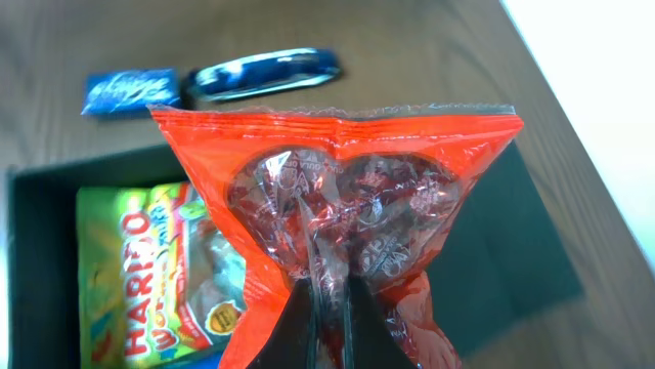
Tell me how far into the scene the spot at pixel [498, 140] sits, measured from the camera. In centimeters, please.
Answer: 9.5 cm
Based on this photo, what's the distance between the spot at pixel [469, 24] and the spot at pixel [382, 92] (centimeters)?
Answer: 15.8 cm
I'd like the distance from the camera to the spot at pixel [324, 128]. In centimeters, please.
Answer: 9.5 cm
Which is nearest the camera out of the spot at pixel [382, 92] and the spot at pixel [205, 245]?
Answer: the spot at pixel [205, 245]
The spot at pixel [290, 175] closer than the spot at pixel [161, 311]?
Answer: yep
